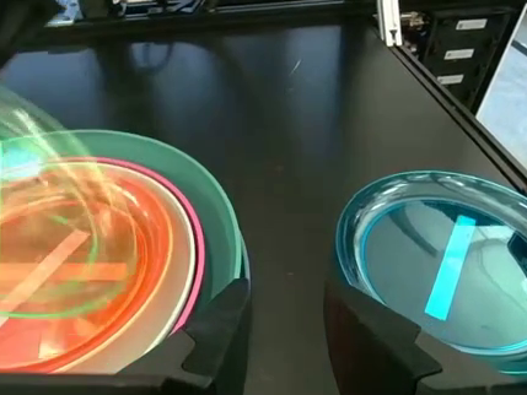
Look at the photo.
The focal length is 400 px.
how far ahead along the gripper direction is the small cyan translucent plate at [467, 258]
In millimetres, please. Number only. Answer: 147
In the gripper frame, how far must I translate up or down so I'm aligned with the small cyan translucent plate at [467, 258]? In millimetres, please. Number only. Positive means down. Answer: 57
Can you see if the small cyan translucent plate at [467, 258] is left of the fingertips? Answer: no
